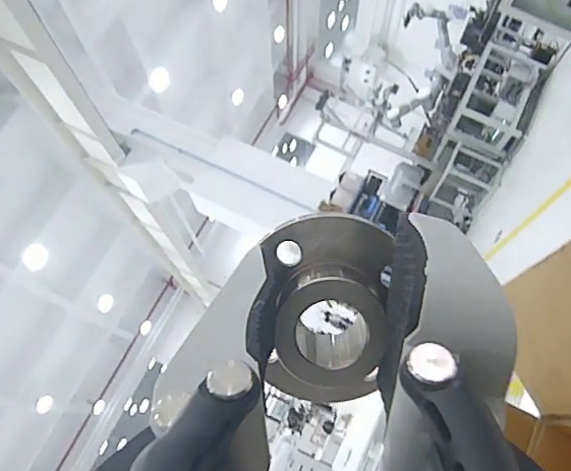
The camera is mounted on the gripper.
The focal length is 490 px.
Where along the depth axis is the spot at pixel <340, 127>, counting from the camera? The spot at pixel <340, 127> sits about 706 centimeters away.
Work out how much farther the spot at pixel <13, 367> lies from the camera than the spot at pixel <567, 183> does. 289 centimeters behind.
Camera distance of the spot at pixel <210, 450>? That's 8 centimeters.
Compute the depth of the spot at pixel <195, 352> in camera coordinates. I'd say 10 centimeters.
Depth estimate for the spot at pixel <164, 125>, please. It's 545 centimeters away.
